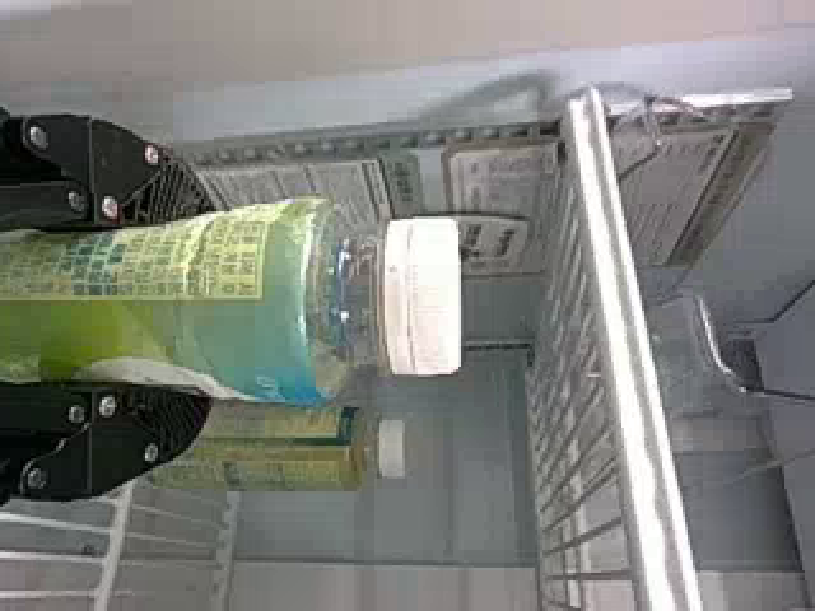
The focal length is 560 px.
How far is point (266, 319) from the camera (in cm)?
12.8
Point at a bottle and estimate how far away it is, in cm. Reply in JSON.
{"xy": [245, 301], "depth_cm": 12.9}
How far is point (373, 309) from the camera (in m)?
0.14
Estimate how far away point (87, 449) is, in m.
0.12
